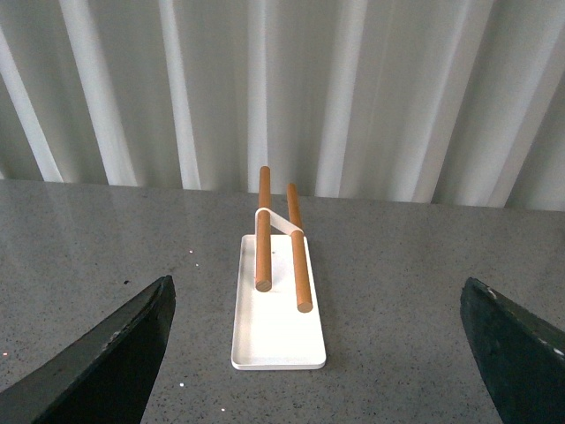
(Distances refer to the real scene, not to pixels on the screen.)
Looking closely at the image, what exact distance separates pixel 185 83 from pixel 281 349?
456 mm

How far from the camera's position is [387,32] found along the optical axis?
22.39 inches

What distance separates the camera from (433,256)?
583mm

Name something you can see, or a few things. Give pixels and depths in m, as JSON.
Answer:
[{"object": "tray", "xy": [275, 314], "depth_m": 0.460}, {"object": "desktop", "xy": [406, 292], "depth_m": 0.507}]

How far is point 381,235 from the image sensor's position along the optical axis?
0.631m

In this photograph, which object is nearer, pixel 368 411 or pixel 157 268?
pixel 368 411

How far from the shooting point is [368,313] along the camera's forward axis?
1.543ft

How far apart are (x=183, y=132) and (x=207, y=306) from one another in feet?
1.149

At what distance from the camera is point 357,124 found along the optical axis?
0.650m

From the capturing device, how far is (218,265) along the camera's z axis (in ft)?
1.775

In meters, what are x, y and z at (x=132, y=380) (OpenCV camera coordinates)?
(-0.033, 0.036, 0.078)

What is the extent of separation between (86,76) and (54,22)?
0.102m

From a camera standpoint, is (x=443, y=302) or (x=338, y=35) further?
(x=338, y=35)

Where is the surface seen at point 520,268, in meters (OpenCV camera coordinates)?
(0.384, 0.083, 0.564)

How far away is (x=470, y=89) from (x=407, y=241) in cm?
29.5

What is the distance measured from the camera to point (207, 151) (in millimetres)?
694

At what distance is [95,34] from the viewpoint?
0.570 metres

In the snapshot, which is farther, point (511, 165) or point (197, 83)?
point (511, 165)
